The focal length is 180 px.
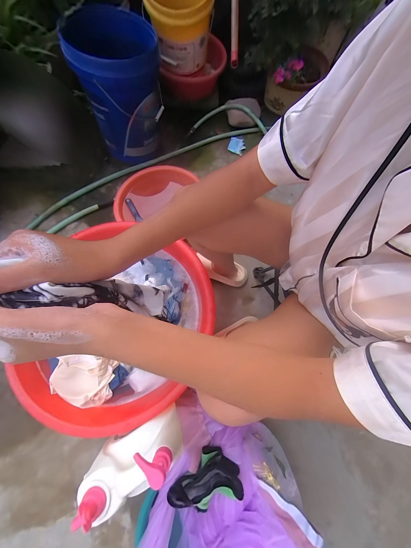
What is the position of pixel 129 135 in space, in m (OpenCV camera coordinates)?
(-0.314, -0.576, 0.762)

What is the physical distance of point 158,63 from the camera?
2.085ft

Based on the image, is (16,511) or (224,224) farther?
(16,511)

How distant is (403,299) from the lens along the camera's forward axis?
0.175 metres

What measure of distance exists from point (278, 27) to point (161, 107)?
0.517m

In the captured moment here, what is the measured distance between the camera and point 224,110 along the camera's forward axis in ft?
3.143

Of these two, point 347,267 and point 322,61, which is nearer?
point 347,267

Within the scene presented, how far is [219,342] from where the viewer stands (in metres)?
0.200

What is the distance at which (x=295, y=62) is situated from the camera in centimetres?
74.7

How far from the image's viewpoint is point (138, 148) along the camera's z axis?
83.3 cm

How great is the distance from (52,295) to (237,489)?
0.566 metres

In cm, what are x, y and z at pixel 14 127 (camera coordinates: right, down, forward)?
(-80.7, -61.9, 77.5)

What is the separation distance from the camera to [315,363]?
0.197m

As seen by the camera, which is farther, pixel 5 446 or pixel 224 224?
pixel 5 446

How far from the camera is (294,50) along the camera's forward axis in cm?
75.1

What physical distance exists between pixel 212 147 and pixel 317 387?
1.078m

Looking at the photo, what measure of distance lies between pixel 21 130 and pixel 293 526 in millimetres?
1588

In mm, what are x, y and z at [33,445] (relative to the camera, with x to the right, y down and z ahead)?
(-559, 557, 595)

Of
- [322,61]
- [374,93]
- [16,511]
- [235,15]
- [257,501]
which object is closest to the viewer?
[374,93]

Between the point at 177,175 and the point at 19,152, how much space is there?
2.607 feet

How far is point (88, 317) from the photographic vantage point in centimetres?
15.3

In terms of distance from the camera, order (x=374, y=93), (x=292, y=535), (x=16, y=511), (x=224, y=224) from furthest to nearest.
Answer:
(x=16, y=511)
(x=292, y=535)
(x=224, y=224)
(x=374, y=93)

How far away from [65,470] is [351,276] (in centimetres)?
91.6
